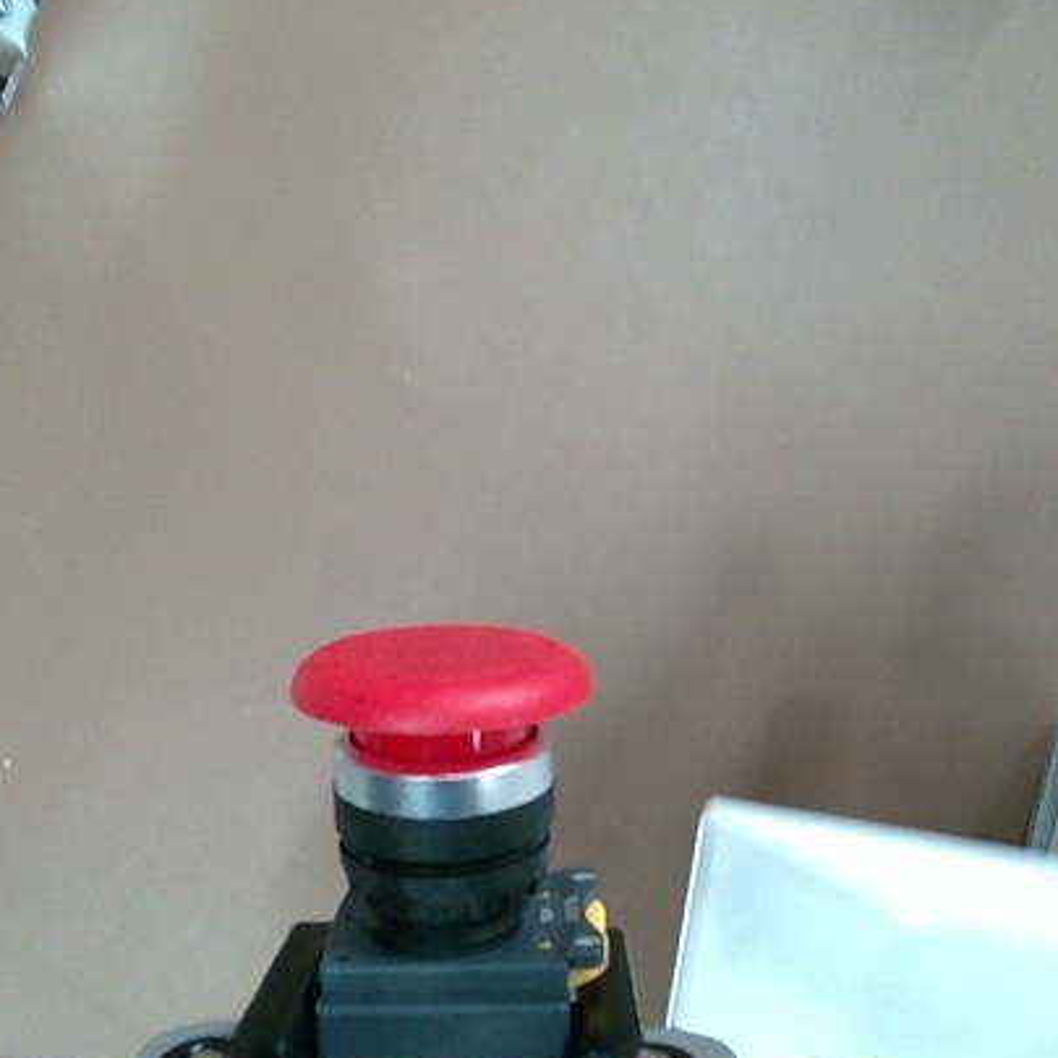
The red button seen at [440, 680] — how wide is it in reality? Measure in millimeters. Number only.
39
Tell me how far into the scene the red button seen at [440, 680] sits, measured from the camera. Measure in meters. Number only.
0.129
